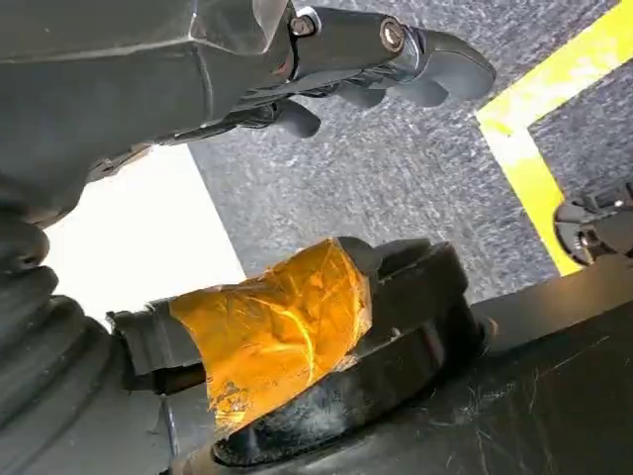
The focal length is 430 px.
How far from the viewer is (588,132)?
52.1 cm

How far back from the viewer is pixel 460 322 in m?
0.133

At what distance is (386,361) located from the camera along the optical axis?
0.119 meters

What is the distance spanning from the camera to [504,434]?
11.3cm

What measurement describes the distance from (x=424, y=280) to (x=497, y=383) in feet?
0.118

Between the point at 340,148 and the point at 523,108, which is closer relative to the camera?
the point at 523,108

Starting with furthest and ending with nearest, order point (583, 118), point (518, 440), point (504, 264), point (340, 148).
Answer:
1. point (340, 148)
2. point (504, 264)
3. point (583, 118)
4. point (518, 440)

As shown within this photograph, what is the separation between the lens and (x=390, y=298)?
4.72 inches

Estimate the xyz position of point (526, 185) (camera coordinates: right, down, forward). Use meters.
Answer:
(0.315, -0.078, 0.604)

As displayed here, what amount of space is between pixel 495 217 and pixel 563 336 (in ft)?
1.938

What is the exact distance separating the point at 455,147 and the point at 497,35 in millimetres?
177

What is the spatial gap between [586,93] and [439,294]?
53.4cm

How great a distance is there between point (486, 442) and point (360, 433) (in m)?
0.035

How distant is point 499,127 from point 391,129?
21.8 cm

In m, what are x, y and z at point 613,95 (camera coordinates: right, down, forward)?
(0.371, -0.178, 0.488)

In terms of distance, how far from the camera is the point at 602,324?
119 millimetres

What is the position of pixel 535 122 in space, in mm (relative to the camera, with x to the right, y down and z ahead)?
(311, -164, 570)

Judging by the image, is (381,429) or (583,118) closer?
(381,429)

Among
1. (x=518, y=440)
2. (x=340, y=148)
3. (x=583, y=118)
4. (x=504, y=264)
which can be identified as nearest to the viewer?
(x=518, y=440)

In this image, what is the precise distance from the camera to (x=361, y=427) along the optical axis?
11.8cm

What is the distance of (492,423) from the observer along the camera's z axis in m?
0.113

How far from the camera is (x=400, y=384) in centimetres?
12.0

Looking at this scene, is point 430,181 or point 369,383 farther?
point 430,181
